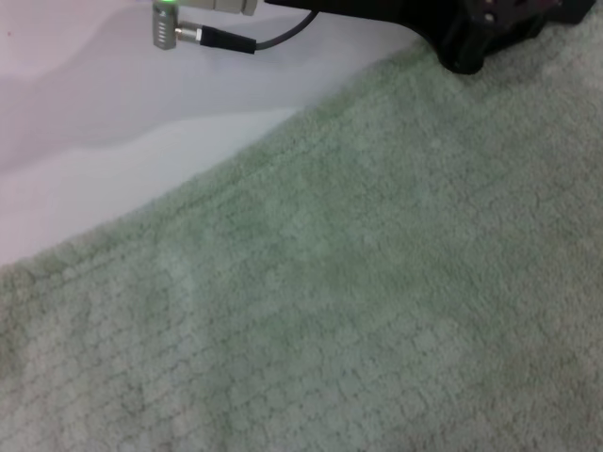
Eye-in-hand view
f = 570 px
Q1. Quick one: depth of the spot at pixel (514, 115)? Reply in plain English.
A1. That's 9.4in.

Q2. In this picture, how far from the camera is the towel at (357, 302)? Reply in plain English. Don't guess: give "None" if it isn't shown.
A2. Estimated at 8.9in.

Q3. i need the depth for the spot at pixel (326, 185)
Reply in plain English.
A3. Maybe 9.7in.

